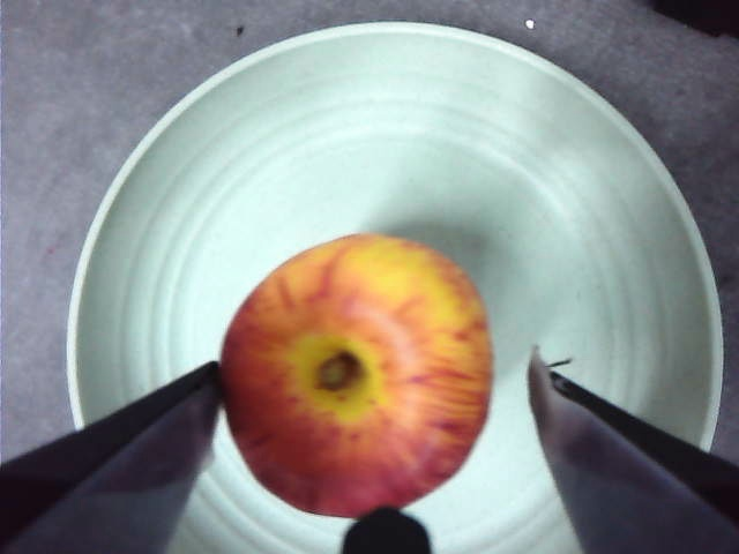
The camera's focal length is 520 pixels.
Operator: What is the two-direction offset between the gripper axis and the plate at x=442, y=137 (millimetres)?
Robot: right: 22 / up: 52
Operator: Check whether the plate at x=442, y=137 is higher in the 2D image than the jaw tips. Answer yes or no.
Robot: yes
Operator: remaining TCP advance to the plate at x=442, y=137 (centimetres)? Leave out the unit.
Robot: 7.0
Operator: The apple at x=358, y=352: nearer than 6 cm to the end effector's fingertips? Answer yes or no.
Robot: yes
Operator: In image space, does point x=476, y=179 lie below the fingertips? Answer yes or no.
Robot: no
